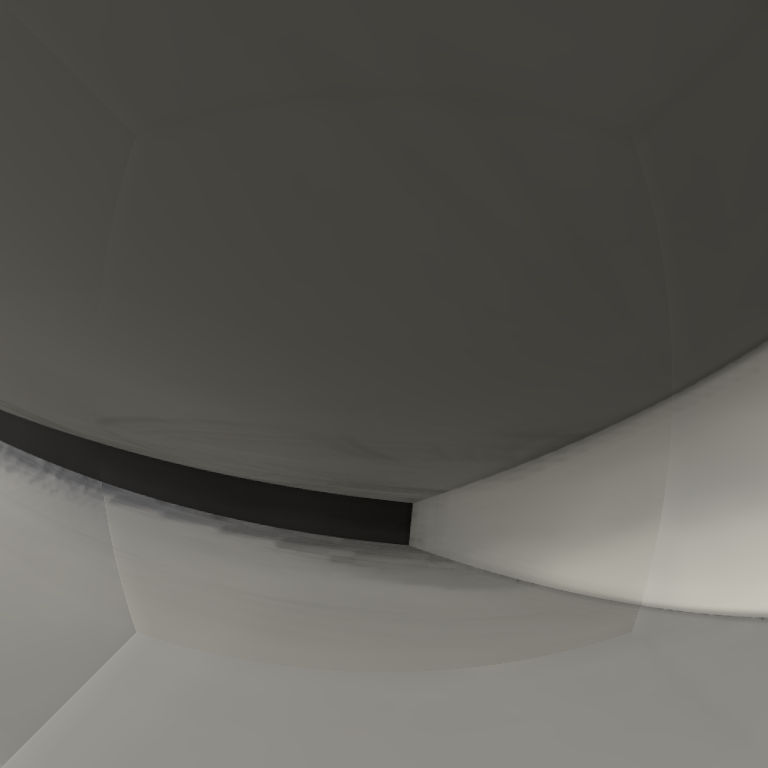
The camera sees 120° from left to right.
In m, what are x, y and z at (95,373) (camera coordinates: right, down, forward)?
(-0.328, -0.012, 0.327)

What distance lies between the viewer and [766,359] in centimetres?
13.2

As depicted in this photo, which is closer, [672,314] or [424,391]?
[672,314]

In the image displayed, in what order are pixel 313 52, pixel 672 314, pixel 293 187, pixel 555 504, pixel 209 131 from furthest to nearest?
pixel 555 504 → pixel 672 314 → pixel 293 187 → pixel 209 131 → pixel 313 52

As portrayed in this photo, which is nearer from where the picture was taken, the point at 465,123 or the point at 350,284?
the point at 465,123

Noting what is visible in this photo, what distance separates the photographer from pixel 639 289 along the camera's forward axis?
129 mm

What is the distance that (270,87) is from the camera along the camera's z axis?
0.07 meters

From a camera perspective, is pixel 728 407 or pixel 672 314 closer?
pixel 672 314

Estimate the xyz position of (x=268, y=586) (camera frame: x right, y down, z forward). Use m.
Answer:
(-0.088, 0.155, 0.242)

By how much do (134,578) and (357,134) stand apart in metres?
0.24

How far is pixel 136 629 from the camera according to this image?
96 millimetres

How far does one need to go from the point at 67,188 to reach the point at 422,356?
20.7cm

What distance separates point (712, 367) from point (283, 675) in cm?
28.5

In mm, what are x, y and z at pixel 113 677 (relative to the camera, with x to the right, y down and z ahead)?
(-75, 81, 58)

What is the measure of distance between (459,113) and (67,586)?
0.23 meters

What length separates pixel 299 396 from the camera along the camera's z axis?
1.013 ft

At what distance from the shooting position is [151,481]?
1.22 m

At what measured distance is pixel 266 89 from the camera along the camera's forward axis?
0.07 meters

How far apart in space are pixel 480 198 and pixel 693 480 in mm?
235

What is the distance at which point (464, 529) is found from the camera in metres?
0.68

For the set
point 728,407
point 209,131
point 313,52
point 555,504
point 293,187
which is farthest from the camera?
point 555,504

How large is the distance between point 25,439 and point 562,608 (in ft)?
6.99

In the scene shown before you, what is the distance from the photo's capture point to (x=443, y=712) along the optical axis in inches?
3.16
